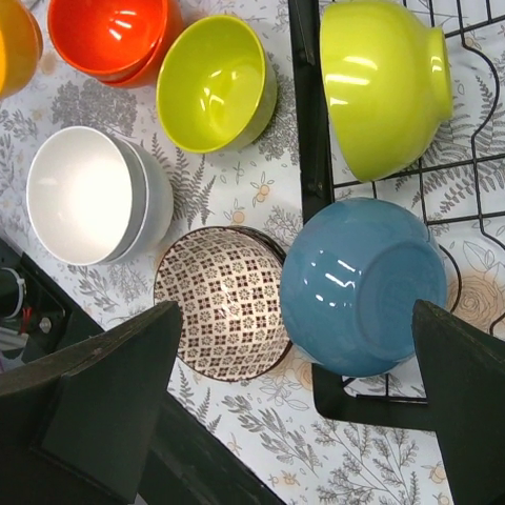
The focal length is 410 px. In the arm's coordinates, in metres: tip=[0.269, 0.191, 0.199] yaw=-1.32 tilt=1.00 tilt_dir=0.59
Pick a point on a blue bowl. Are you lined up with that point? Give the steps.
Blue bowl: pixel (365, 258)
Spot straight below the gripper: (364, 299)
Gap right in the picture: about -0.001 m
Gap up in the picture: about 0.022 m
Picture right, in the arm's axes = (cos(yaw), sin(yaw)) = (cos(-1.32), sin(-1.32)) = (0.248, -0.969)
Picture up, in the arm's axes = (-sin(yaw), cos(yaw)) = (0.969, 0.248)
Move = gap right * picture right + gap up * picture up = -0.001 * (0.248, -0.969) + 0.022 * (0.969, 0.248) = (0.021, 0.006) m
Target = tip + move = (0.269, 0.191) + (0.021, 0.006) = (0.290, 0.197) m
Distance to move = sqrt(0.021^2 + 0.006^2) = 0.022 m
Lined up (within 0.02 m)? 0.022 >= 0.02, so no
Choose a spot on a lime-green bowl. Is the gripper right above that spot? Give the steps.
Lime-green bowl: pixel (218, 84)
Spot straight below the gripper: (364, 299)
Gap right in the picture: about -0.168 m
Gap up in the picture: about 0.189 m
Picture right, in the arm's axes = (cos(yaw), sin(yaw)) = (cos(-1.32), sin(-1.32)) = (0.248, -0.969)
Picture up, in the arm's axes = (-sin(yaw), cos(yaw)) = (0.969, 0.248)
Move = gap right * picture right + gap up * picture up = -0.168 * (0.248, -0.969) + 0.189 * (0.969, 0.248) = (0.141, 0.210) m
Target = tip + move = (0.269, 0.191) + (0.141, 0.210) = (0.410, 0.401) m
Distance to move = sqrt(0.141^2 + 0.210^2) = 0.253 m
Lined up (within 0.02 m)? 0.253 >= 0.02, so no
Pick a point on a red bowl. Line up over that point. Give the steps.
Red bowl: pixel (107, 39)
Spot straight below the gripper: (364, 299)
Gap right in the picture: about -0.269 m
Gap up in the picture: about 0.237 m
Picture right, in the arm's axes = (cos(yaw), sin(yaw)) = (cos(-1.32), sin(-1.32)) = (0.248, -0.969)
Picture up, in the arm's axes = (-sin(yaw), cos(yaw)) = (0.969, 0.248)
Move = gap right * picture right + gap up * picture up = -0.269 * (0.248, -0.969) + 0.237 * (0.969, 0.248) = (0.163, 0.319) m
Target = tip + move = (0.269, 0.191) + (0.163, 0.319) = (0.432, 0.510) m
Distance to move = sqrt(0.163^2 + 0.319^2) = 0.358 m
Lined up before moving (within 0.02 m)? 0.358 >= 0.02, so no
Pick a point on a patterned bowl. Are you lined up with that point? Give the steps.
Patterned bowl: pixel (220, 273)
Spot straight below the gripper: (364, 299)
Gap right in the picture: about -0.150 m
Gap up in the picture: about 0.015 m
Picture right, in the arm's axes = (cos(yaw), sin(yaw)) = (cos(-1.32), sin(-1.32)) = (0.248, -0.969)
Picture up, in the arm's axes = (-sin(yaw), cos(yaw)) = (0.969, 0.248)
Move = gap right * picture right + gap up * picture up = -0.150 * (0.248, -0.969) + 0.015 * (0.969, 0.248) = (-0.023, 0.149) m
Target = tip + move = (0.269, 0.191) + (-0.023, 0.149) = (0.246, 0.340) m
Distance to move = sqrt((-0.023)^2 + 0.149^2) = 0.151 m
Lined up (within 0.02 m)? 0.151 >= 0.02, so no
